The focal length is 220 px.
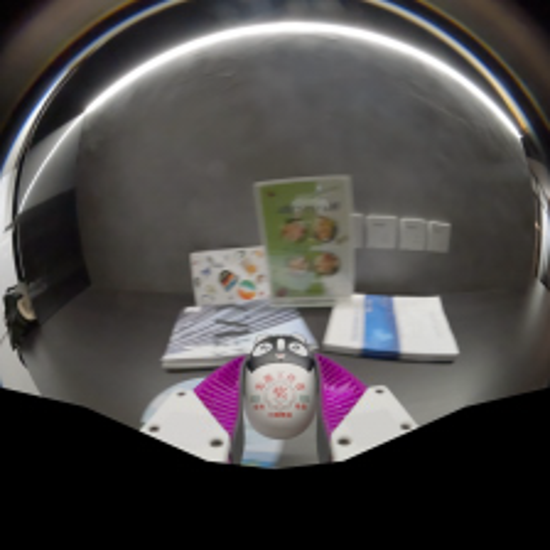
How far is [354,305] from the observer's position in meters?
0.501

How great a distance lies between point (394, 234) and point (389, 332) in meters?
0.276

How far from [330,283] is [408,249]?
263mm

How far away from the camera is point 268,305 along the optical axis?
555 mm

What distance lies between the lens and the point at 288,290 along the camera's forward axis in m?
0.540

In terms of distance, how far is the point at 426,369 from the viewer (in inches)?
11.86

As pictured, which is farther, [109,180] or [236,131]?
[109,180]

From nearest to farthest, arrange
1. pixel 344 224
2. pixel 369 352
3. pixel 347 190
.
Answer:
pixel 369 352 < pixel 347 190 < pixel 344 224

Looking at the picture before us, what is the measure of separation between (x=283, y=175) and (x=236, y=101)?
0.881 ft

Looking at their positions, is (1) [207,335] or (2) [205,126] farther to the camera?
(2) [205,126]

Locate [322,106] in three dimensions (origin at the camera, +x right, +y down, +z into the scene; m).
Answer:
(0.125, -0.440, 0.423)

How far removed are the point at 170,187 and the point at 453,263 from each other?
0.922m

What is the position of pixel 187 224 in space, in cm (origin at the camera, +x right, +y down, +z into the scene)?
(-26.0, -14.7, 58.9)

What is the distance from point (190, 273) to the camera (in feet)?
2.115

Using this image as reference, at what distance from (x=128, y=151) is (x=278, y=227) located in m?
0.620

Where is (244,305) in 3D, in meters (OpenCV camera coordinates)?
(-0.082, 0.083, 0.562)

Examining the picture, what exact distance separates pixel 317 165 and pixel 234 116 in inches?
10.67

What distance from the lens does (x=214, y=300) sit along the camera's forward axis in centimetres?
58.5

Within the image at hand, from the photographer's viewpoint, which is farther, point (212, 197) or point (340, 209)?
point (212, 197)

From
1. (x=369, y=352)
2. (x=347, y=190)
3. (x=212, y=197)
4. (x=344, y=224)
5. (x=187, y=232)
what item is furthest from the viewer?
(x=187, y=232)

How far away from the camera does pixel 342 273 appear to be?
0.502 meters

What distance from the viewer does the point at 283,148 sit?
1.587 feet

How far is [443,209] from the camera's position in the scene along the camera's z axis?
0.466 meters
